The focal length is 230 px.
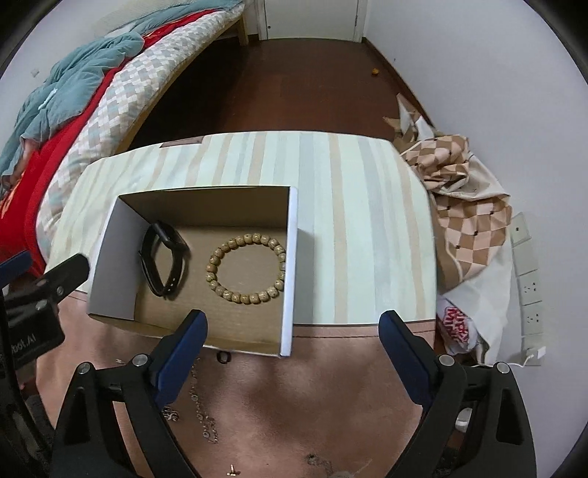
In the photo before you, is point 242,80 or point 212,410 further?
point 242,80

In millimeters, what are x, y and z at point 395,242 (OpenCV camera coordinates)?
(108, -8, 220)

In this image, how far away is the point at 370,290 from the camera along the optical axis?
0.675ft

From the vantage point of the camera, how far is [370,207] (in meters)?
0.233

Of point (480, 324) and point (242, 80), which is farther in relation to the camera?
point (242, 80)

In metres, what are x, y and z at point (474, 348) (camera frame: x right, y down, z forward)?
(0.487, 0.262, 0.418)

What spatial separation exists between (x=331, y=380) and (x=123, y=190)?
0.356 metres

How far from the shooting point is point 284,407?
0.560ft

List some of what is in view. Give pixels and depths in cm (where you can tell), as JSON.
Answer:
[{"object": "small dark ring", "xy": [224, 357]}, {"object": "black wristband", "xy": [164, 263], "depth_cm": 21.8}, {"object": "table", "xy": [360, 228], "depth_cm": 22.6}, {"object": "wooden bead bracelet", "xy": [246, 267]}, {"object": "open cardboard box", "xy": [290, 265], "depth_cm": 14.4}, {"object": "thin chain", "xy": [200, 408]}]

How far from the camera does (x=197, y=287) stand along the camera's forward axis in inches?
8.24

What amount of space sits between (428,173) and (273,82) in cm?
105.6

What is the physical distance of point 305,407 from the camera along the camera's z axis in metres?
0.171

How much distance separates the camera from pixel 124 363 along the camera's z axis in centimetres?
18.0

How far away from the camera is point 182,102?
1009 millimetres

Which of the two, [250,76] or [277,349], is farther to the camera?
[250,76]

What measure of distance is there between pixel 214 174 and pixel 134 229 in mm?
117

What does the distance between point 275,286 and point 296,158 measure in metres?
0.157

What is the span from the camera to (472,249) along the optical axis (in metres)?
0.455
